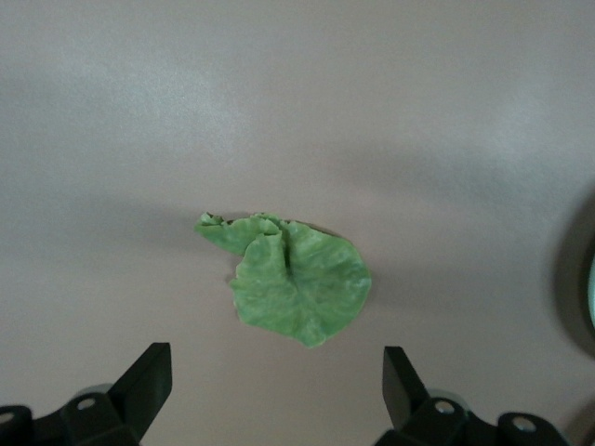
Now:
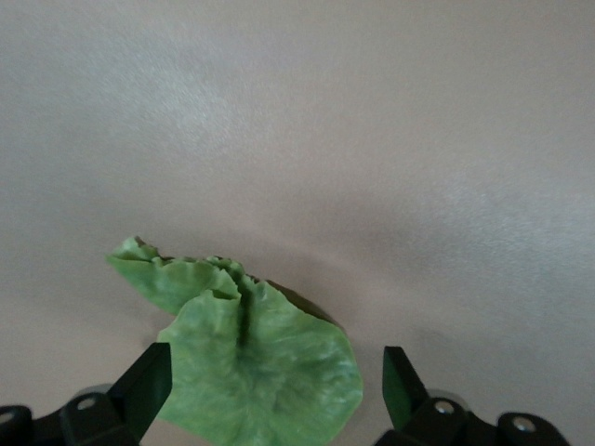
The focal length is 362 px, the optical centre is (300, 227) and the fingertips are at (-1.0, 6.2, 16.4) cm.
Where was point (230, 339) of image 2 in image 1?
[280, 260]
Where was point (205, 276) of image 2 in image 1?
[257, 225]
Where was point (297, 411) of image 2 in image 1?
[332, 298]
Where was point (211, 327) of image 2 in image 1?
[268, 255]
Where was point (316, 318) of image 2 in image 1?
[331, 236]
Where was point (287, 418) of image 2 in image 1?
[327, 304]
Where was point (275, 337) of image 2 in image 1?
[308, 253]
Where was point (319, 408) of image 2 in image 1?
[345, 292]
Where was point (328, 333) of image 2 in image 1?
[340, 245]
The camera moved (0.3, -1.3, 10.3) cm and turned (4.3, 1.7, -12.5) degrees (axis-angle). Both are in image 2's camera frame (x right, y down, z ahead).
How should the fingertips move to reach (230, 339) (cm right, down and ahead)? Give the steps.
Match in image 1: (280, 260)
Lens distortion: small
Without the rotation = (280, 260) rotated by (-4.3, -1.7, 12.5) degrees = (259, 281)
Disparity in y = 281 - 339 = -58 px
Pixels from centre = 281 - 227 = 54 px
Depth = (focal length · move down - pixels from centre · move ahead) / disparity = (362 · (-1.3) - 54 · 10.3) / (-58) = (-470.6 - 556.2) / (-58) = -1026.8 / (-58) = 17.7 cm
Right of the camera = (x - centre x) · depth / focal length = (230 - 300) · 17.7 / 362 = -3.4 cm
Down from the camera = (y - centre y) · depth / focal length = (339 - 227) · 17.7 / 362 = 5.5 cm
Offset = (right, down, depth) - fingertips = (-3.4, 5.5, 17.7) - (-1.0, 6.2, 16.4) = (-2.4, -0.7, 1.3) cm
Between the fingers? maybe
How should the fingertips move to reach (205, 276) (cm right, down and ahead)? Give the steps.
Match in image 1: (257, 225)
Lens distortion: small
Without the rotation = (257, 225) rotated by (-4.3, -1.7, 12.5) degrees = (245, 242)
Disparity in x = 245 - 205 = 40 px
Pixels from centre = 245 - 300 = -55 px
Depth = (focal length · move right - pixels from centre · move ahead) / disparity = (362 · 0.3 - (-55) · 10.3) / 40 = (108.6 - (-566.5)) / 40 = 675.1 / 40 = 16.9 cm
Right of the camera = (x - centre x) · depth / focal length = (205 - 300) · 16.9 / 362 = -4.4 cm
Down from the camera = (y - centre y) · depth / focal length = (276 - 227) · 16.9 / 362 = 2.3 cm
Offset = (right, down, depth) - fingertips = (-4.4, 2.3, 16.9) - (-1.0, 6.2, 16.4) = (-3.4, -3.9, 0.5) cm
Between the fingers? no
